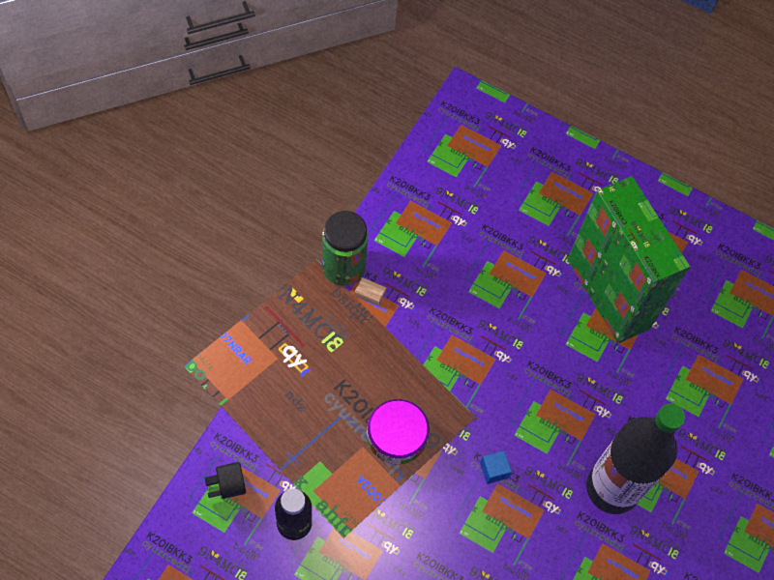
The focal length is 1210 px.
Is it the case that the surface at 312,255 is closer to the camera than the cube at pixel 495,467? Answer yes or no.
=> no
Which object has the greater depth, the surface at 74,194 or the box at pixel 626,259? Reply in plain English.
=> The surface at 74,194, it's more distant.
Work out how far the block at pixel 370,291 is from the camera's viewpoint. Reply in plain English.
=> It's roughly 1.75 m from the lens.
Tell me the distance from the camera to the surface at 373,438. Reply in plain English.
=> The camera is 1.64 m from the surface at 373,438.
